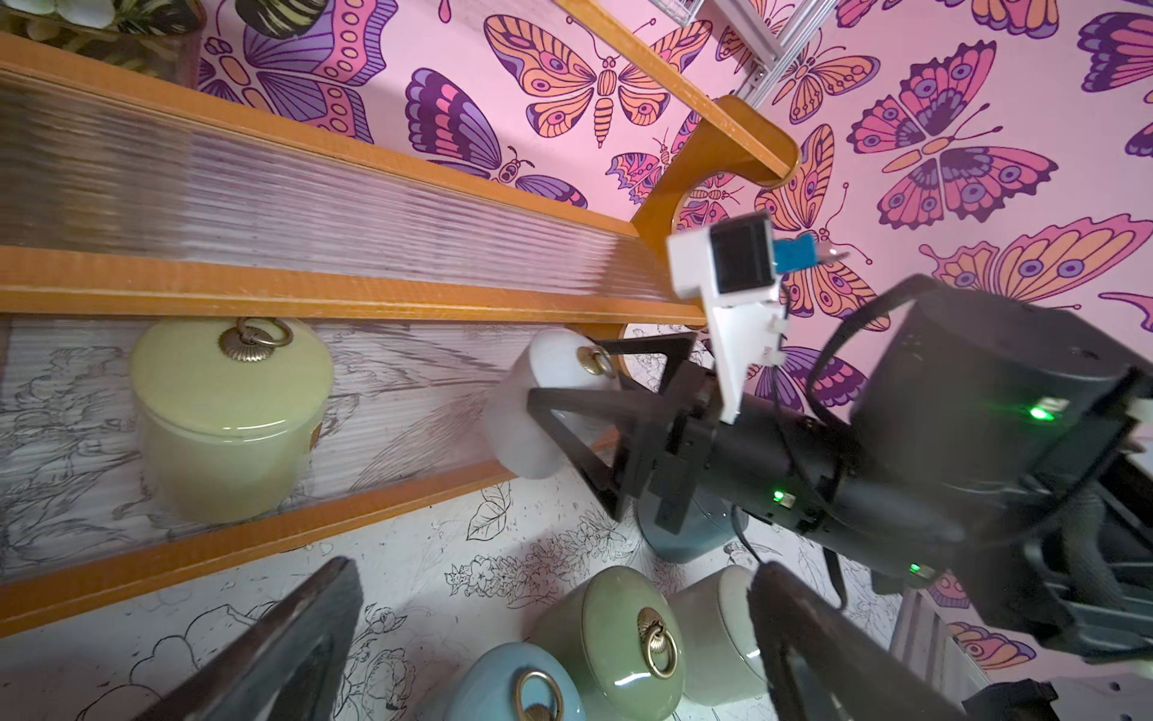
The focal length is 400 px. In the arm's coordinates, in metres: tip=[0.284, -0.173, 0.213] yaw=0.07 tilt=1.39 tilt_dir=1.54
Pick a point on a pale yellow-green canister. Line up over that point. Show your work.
Pale yellow-green canister: at (230, 379)
Going straight down, the gripper lands: below the picture
Offset right in the picture ≈ -0.116 m
Offset up in the picture ≈ 0.091 m
Picture right, in the arm's axes = (cos(yaw), sin(yaw)) = (cos(0.07), sin(0.07)) = (0.998, 0.070)
Picture up, in the arm's axes = (-sin(yaw), cos(yaw)) = (-0.070, 0.998)
Move = offset right × picture right + offset up × picture up = -0.116 × (0.998, 0.070) + 0.091 × (-0.070, 0.998) = (-0.122, 0.083) m
Target = tip + move = (0.284, -0.173) + (-0.122, 0.083) = (0.162, -0.090) m
Length of the move = √((-0.122)² + 0.083²) = 0.148 m
Lined up before moving (within 0.02 m)? 0.148 ≥ 0.02, so no
